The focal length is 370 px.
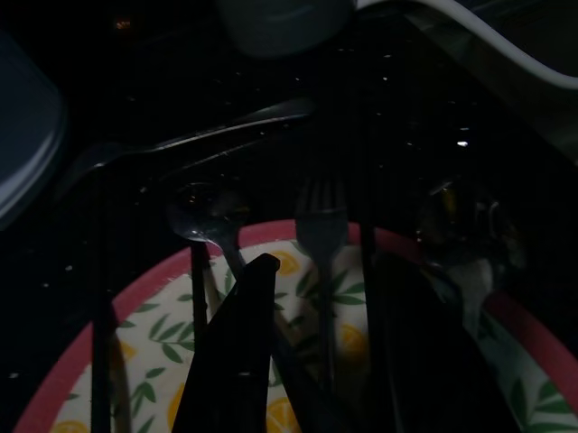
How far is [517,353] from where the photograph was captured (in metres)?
0.124

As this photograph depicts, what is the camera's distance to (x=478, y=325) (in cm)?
13.2

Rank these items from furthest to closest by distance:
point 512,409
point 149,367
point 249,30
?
point 249,30 > point 149,367 > point 512,409

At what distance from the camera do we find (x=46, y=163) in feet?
0.893

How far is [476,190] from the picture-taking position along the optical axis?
0.179 metres

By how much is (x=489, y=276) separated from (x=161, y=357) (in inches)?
5.53

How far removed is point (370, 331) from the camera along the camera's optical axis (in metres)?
0.143

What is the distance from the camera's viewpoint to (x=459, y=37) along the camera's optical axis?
1.000 ft

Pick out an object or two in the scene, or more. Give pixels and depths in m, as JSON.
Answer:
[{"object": "fork", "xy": [320, 236], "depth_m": 0.166}, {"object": "spoon", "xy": [196, 212], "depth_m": 0.197}]

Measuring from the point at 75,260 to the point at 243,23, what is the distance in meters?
0.197

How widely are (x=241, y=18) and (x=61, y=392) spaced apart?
25.2 centimetres

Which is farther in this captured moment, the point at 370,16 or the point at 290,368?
the point at 370,16

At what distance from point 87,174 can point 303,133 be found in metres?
0.153

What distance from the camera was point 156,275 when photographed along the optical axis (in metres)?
0.180

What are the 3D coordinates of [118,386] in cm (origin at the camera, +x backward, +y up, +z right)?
(-15.6, -7.3, -7.2)

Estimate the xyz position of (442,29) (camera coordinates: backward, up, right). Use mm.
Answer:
(-306, 158, 131)

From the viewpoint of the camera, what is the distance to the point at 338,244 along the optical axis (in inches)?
6.37
